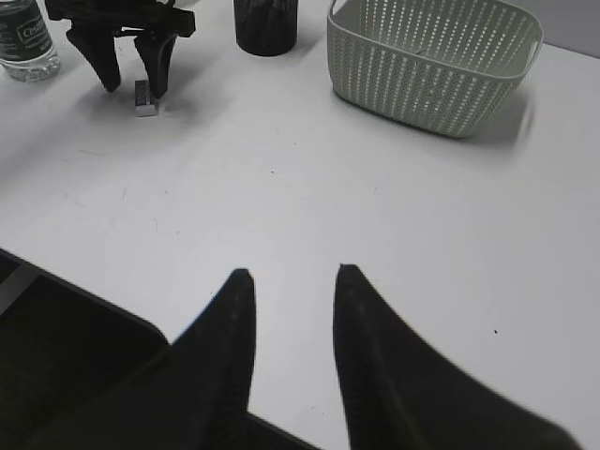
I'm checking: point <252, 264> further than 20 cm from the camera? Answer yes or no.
Yes.

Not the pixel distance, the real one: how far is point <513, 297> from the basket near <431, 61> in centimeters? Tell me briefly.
Just about 21.6 cm.

